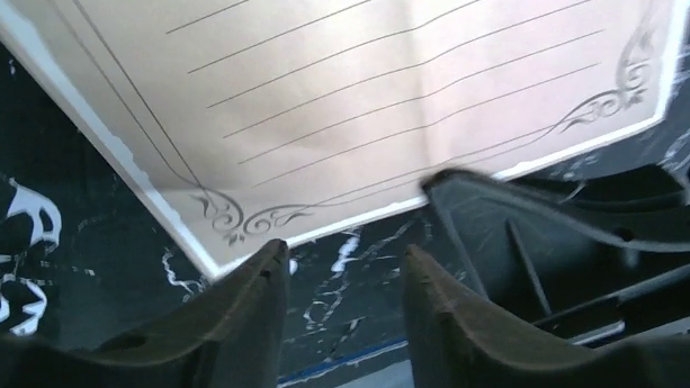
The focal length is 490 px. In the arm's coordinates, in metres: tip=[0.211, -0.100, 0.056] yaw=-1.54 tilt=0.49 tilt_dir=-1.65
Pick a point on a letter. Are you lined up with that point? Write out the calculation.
Letter: pixel (366, 62)
Spot straight below the gripper: (287, 154)
Offset right in the image ≈ 0.031 m
Offset up in the image ≈ 0.029 m
Image right, in the arm's axes = (cos(yaw), sin(yaw)) = (cos(-1.54), sin(-1.54)) = (0.031, -1.000)
Image up, in the arm's axes = (-sin(yaw), cos(yaw)) = (1.000, 0.031)
Move = offset right × image right + offset up × image up = 0.031 × (0.031, -1.000) + 0.029 × (1.000, 0.031) = (0.030, -0.030) m
Goal = tip + move = (0.211, -0.100) + (0.030, -0.030) = (0.241, -0.130) m
Length of the move = √(0.030² + (-0.030)²) = 0.042 m
Lined up (within 0.02 m)? 0.042 ≥ 0.02, so no
